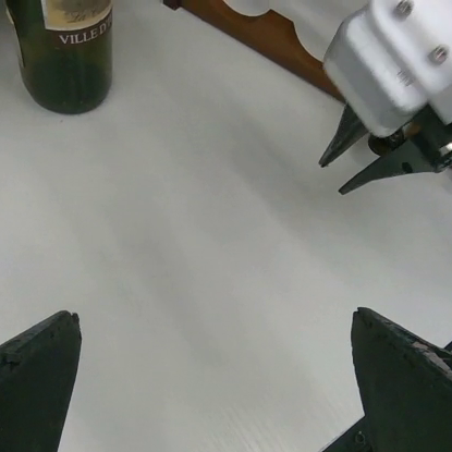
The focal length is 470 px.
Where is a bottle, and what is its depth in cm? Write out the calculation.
Location: (61, 26)
Opposite edges: (20, 57), (111, 57)
Span in pixels = 111 - 20 = 91 px
Actual span: about 6.7 cm
Distance = focal length * actual span / span in pixels = 470 * 6.7 / 91 = 34.6 cm
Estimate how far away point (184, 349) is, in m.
0.327
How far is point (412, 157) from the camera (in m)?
0.249
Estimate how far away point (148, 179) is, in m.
0.383
